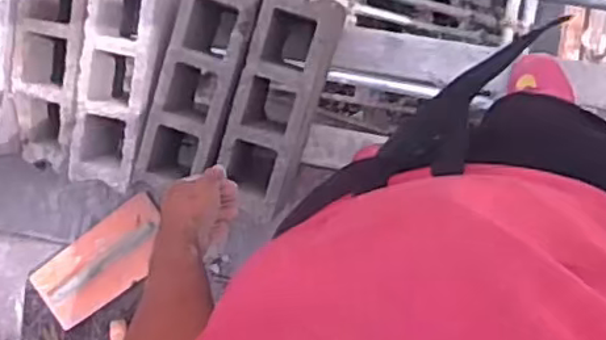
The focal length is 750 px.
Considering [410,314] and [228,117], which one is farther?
[228,117]

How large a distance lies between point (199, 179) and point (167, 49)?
1.987 ft

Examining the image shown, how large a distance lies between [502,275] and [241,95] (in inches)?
41.57

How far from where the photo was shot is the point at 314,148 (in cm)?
156.2

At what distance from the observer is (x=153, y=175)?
4.619ft

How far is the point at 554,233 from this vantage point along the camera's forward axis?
407 millimetres

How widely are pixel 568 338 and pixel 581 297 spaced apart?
0.03 metres

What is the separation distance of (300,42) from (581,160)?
83.2 cm

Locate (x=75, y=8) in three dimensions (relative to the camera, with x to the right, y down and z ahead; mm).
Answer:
(-418, -295, 1374)

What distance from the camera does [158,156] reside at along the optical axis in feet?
4.63

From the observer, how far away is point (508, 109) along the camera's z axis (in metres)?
0.98

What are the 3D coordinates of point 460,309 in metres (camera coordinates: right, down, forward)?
(0.067, 0.060, 0.322)

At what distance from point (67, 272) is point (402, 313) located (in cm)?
141.5

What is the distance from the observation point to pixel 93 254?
1.63 meters

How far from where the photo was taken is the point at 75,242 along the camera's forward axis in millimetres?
1630

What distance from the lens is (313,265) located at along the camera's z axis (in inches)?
17.14

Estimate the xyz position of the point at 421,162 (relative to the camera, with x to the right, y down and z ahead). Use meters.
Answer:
(0.105, -0.006, 0.682)

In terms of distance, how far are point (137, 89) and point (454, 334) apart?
1158 millimetres

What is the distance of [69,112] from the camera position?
1.40 meters
